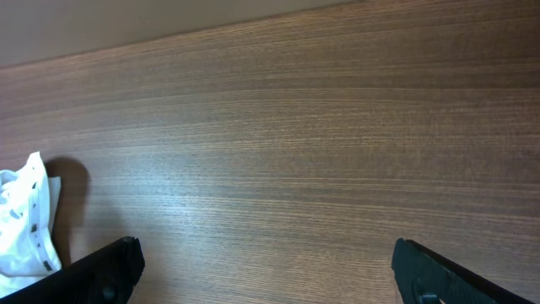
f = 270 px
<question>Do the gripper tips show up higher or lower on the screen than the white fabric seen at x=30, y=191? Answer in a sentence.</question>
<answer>In the photo, the gripper tips appear lower than the white fabric seen at x=30, y=191.</answer>
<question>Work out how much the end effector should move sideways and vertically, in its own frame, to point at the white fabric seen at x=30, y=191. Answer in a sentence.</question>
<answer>It's 30.9 cm left and 12.2 cm down in the gripper's frame.</answer>
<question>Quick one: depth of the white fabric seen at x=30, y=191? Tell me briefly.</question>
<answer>Looks like 35.2 cm.</answer>
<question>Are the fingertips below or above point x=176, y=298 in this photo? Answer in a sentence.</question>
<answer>In the photo, the fingertips are above point x=176, y=298.</answer>
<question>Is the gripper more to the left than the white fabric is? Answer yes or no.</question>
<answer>no</answer>
